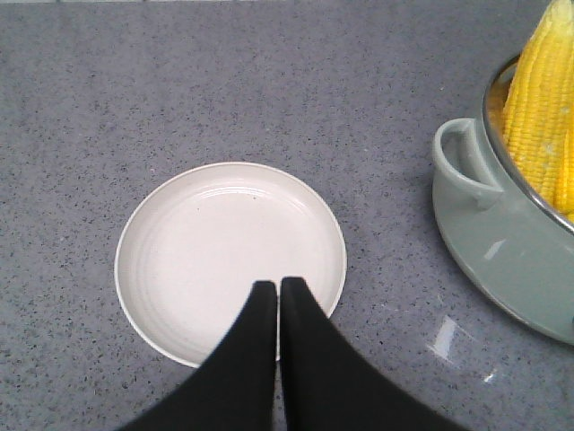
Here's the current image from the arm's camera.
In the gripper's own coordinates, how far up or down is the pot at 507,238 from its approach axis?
7.4 centimeters down

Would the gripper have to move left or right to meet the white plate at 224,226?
Left

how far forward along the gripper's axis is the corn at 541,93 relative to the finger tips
Approximately 23.9 centimeters

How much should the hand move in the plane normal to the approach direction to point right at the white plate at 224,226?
4.2 centimeters to the left and 10.8 centimeters down

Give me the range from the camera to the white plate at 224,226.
Approximately 41.8 centimeters

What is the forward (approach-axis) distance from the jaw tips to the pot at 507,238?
Approximately 18.5 centimeters

